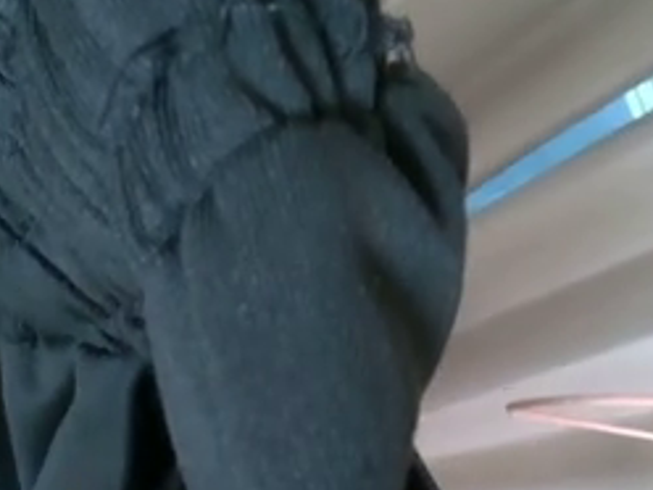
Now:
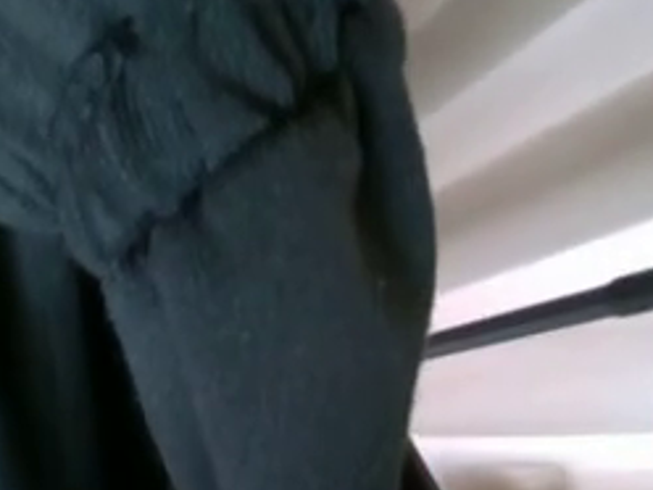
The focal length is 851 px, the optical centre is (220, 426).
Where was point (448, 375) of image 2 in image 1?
out of view
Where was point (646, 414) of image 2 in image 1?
out of view
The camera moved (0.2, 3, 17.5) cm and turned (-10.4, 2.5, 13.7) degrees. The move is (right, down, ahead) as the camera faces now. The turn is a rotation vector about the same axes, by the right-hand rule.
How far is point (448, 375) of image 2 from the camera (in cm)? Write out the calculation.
In image 1: out of view, so can't triangulate
Estimated depth ≈ 119.3 cm
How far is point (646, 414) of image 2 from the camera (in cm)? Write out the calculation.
In image 1: out of view, so can't triangulate
Estimated depth ≈ 88.2 cm
